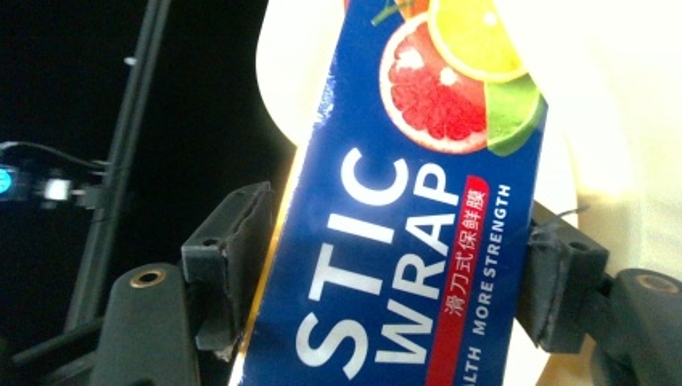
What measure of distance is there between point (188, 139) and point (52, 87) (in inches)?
10.60

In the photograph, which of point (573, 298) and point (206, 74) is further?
point (206, 74)

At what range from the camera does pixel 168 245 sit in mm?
787

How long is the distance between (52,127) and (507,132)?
87.1 centimetres

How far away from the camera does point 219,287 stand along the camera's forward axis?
0.075 meters

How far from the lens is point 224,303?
0.076 m

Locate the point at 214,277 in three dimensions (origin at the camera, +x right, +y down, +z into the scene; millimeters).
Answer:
(-27, 18, 74)

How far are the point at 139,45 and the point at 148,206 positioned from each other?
1.104 ft

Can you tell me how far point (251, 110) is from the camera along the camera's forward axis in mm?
830

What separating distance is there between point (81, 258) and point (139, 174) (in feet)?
0.663

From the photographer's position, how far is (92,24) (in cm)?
72.2

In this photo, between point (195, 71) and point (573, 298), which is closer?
point (573, 298)

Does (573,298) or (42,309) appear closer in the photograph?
(573,298)

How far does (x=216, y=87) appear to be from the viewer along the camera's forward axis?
804 mm

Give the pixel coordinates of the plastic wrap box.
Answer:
[402,242]

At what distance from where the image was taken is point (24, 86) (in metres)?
0.682

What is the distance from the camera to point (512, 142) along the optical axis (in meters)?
0.090

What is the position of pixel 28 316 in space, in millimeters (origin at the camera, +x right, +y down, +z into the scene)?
(-610, 242, 680)
